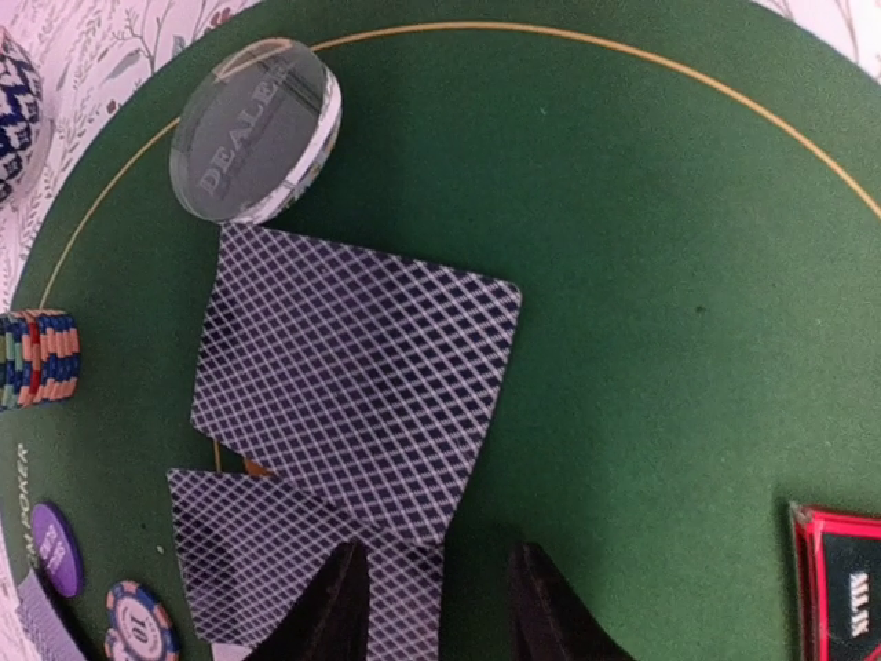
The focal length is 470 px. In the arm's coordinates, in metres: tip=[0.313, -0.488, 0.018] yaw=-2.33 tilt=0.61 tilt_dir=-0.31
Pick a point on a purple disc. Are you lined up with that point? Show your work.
Purple disc: pixel (52, 537)
Where the gripper would land, going straight down: (448, 549)
Gap right in the picture ≈ -0.188 m
Gap up in the picture ≈ -0.040 m, ignoring height (the point only appears above the landing spot because of the viewpoint)
Picture right, in the arm's axes = (cos(yaw), sin(yaw)) = (cos(-2.33), sin(-2.33)) = (-0.688, -0.725)
Picture up, in the arm's axes = (-sin(yaw), cos(yaw)) = (0.725, -0.688)
Move = gap right × picture right + gap up × picture up = -0.188 × (-0.688, -0.725) + (-0.040) × (0.725, -0.688) = (0.100, 0.164) m
New position = tip + move = (0.313, -0.488) + (0.100, 0.164) = (0.413, -0.324) m
Distance to move = √(0.100² + 0.164²) = 0.192 m
Lined up (within 0.02 m)? 0.192 ≥ 0.02, so no
